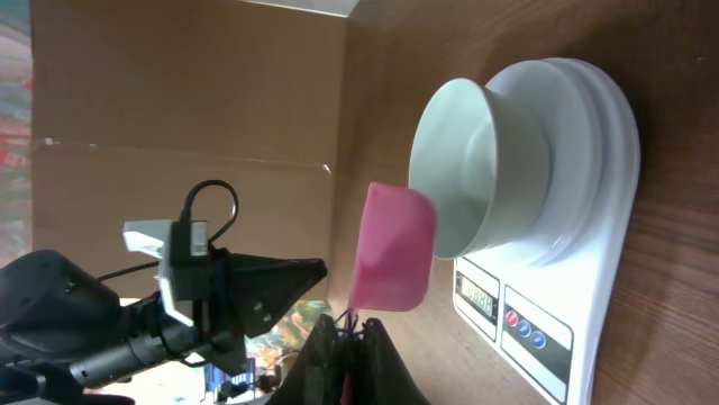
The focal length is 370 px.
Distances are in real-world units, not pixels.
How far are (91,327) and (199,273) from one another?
0.093 meters

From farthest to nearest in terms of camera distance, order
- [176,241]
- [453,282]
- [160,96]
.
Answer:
1. [160,96]
2. [453,282]
3. [176,241]

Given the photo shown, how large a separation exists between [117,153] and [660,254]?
107.6 centimetres

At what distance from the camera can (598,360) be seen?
0.221m

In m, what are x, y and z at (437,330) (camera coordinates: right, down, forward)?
(0.094, 0.148, 0.422)

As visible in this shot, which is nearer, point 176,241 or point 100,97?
point 176,241

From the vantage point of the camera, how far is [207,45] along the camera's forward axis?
0.937m

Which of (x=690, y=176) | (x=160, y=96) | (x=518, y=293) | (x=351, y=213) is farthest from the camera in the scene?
(x=160, y=96)

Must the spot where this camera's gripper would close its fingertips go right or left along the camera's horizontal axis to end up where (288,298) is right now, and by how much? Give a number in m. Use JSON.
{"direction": "left", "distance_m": 0.056}

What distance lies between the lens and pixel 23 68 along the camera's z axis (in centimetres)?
207.2

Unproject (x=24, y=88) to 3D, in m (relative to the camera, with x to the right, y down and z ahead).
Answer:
(-1.917, -0.656, 2.087)

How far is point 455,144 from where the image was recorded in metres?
0.294

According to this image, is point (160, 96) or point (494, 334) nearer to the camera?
point (494, 334)

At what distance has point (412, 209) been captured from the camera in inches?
4.26

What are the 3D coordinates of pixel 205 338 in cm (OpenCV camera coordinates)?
(-11.0, 9.9, 26.4)

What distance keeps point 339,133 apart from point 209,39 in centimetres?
41.2

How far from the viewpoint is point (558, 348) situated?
227mm

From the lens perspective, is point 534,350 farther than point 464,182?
No

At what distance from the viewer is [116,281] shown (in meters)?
0.969

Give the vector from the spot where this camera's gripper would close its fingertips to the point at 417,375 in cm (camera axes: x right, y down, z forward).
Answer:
(7.9, 18.9, 37.6)

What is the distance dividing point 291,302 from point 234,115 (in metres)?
0.788

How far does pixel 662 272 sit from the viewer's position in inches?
7.44

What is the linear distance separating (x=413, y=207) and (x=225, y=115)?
963mm

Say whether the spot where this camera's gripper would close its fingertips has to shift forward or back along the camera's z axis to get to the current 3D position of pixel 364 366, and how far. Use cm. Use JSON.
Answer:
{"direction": "back", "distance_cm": 2.1}

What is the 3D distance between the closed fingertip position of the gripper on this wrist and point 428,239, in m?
0.035

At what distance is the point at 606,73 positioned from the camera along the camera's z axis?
0.742ft

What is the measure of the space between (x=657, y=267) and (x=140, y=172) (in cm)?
104.7
